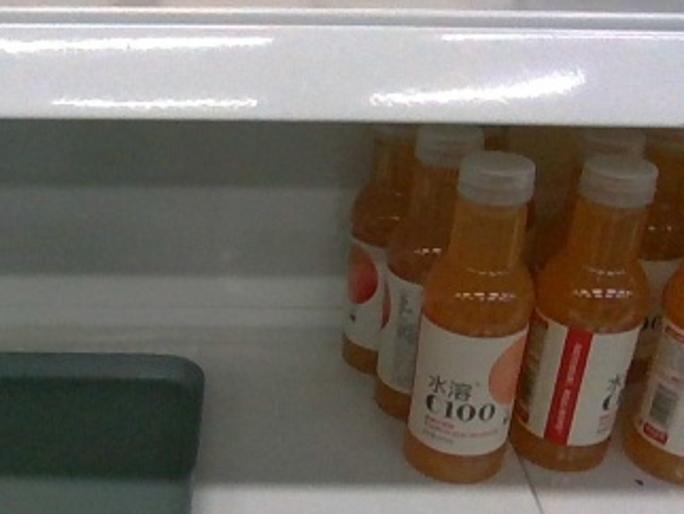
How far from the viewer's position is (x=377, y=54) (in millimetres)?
257

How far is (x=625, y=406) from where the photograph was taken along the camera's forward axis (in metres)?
0.56

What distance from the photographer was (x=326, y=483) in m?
0.51

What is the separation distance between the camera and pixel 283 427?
0.56 m

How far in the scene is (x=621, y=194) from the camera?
0.49 metres

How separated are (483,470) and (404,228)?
0.16 m

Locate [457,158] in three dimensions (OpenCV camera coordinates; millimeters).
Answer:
(67, -57, 519)

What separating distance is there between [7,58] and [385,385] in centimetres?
38.7

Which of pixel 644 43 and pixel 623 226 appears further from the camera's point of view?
pixel 623 226

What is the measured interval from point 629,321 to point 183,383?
0.29 meters

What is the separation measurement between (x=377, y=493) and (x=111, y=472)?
0.532ft

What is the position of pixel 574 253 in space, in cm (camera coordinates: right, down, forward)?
(13.2, -0.1, 50.6)

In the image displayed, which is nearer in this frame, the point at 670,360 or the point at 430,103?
the point at 430,103

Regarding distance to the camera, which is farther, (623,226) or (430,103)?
(623,226)

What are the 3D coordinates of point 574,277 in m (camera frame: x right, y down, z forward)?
(0.132, 0.013, 0.505)

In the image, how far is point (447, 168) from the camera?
1.708 feet

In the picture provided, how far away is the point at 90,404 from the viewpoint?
1.853ft

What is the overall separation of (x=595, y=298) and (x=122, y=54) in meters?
0.34

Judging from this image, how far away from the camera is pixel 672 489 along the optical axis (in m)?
0.53

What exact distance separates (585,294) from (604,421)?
0.293 feet

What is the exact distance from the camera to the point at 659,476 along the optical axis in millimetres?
540
